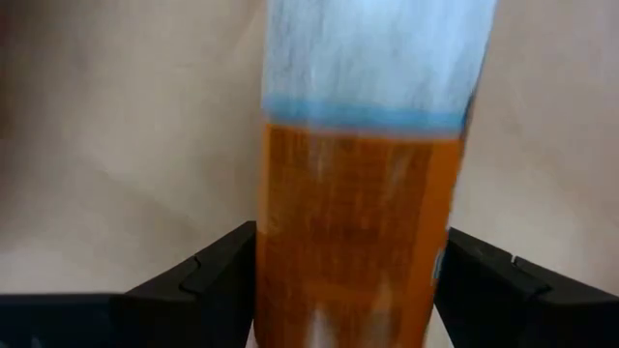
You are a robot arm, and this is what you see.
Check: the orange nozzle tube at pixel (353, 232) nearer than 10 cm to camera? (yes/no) yes
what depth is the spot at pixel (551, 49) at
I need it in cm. Estimated at 8.3 cm.
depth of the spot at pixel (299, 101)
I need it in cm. It's about 6.5 cm away.
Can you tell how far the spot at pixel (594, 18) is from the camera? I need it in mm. Maybe 83 mm.
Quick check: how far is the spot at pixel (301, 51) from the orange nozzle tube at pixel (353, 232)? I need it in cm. About 3.9 cm, straight-line.
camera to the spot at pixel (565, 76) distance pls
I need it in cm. It's 8.6 cm away.
